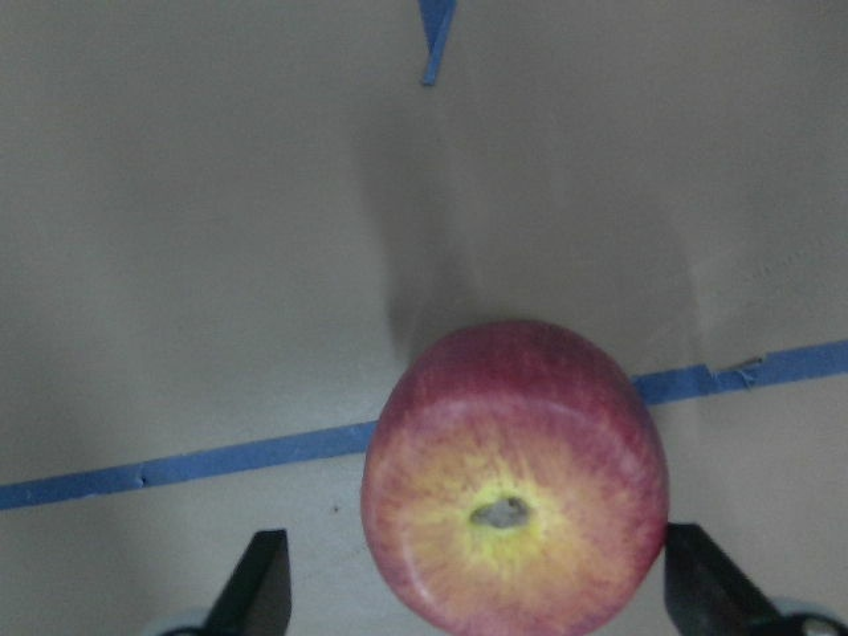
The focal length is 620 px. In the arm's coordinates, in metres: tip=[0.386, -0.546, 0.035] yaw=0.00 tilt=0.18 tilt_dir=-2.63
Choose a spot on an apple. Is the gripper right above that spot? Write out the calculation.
Apple: pixel (513, 477)
Going straight down, the gripper lands at: (472, 539)
Error right in the picture ≈ 0.011 m
Error up in the picture ≈ 0.029 m
Picture right, in the arm's axes = (cos(yaw), sin(yaw)) = (cos(0.00), sin(0.00)) = (1.000, 0.000)
Picture up, in the arm's axes = (-sin(yaw), cos(yaw)) = (0.000, 1.000)
Move = error right · picture right + error up · picture up = 0.011 · (1.000, 0.000) + 0.029 · (0.000, 1.000) = (0.011, 0.029) m
Target = tip + move = (0.386, -0.546) + (0.011, 0.029) = (0.397, -0.517) m
Distance to move = √(0.011² + 0.029²) = 0.031 m
Lined up (within 0.02 m)? 0.031 ≥ 0.02, so no
